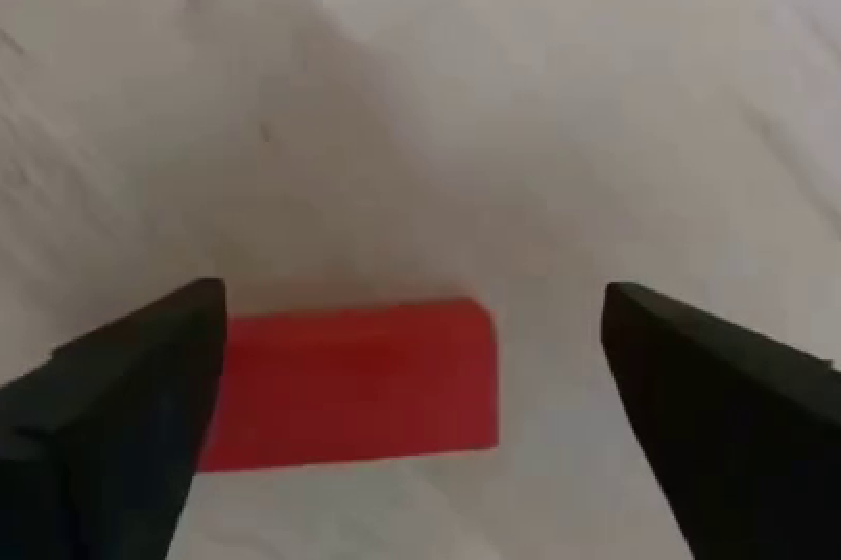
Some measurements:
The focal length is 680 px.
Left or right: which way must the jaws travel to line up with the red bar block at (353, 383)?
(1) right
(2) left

2

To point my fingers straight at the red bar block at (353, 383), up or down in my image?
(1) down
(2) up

1

